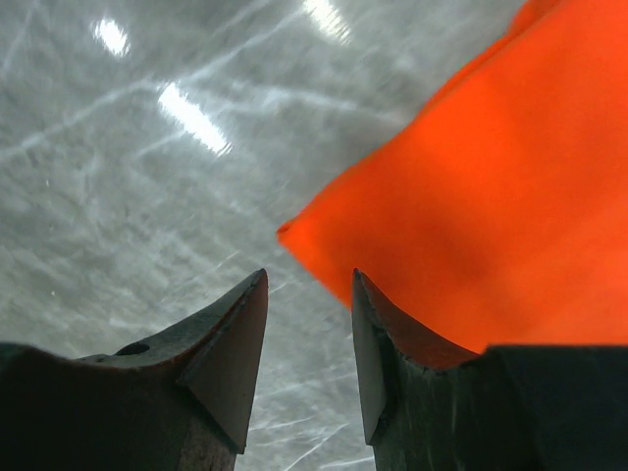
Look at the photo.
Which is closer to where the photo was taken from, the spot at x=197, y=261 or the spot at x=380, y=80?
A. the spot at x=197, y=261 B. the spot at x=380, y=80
B
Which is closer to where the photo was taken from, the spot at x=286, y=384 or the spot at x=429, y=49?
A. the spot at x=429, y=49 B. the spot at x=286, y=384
A
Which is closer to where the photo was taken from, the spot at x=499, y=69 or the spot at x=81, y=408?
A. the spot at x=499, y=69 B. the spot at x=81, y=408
B
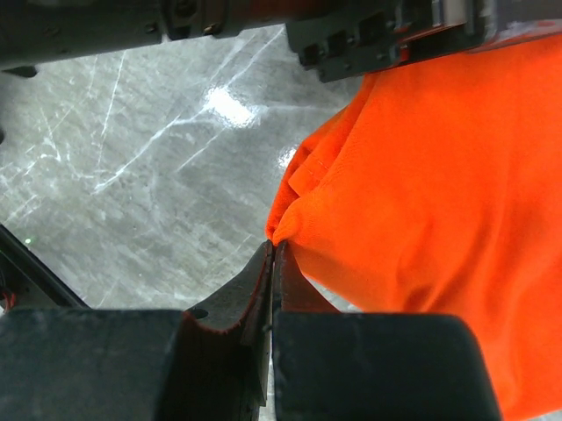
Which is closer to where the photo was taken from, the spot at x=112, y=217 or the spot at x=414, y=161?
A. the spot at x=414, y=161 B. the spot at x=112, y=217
A
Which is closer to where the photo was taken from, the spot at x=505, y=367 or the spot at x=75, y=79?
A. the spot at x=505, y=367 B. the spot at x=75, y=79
A
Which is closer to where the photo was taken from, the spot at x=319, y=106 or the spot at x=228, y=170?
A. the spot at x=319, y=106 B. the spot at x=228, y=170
A
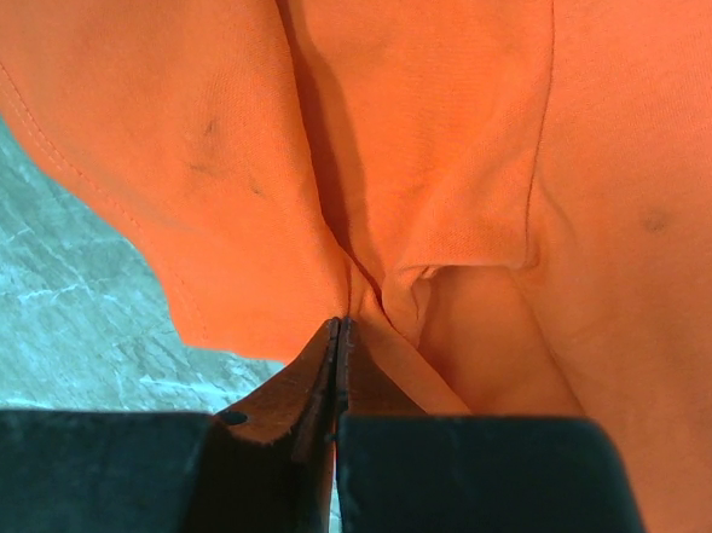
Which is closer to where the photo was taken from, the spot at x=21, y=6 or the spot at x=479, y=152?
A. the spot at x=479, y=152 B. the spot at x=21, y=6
A
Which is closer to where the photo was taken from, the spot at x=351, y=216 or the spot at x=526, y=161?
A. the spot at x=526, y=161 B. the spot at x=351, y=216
A
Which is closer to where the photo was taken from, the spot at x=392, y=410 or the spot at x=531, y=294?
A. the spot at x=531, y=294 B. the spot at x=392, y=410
B
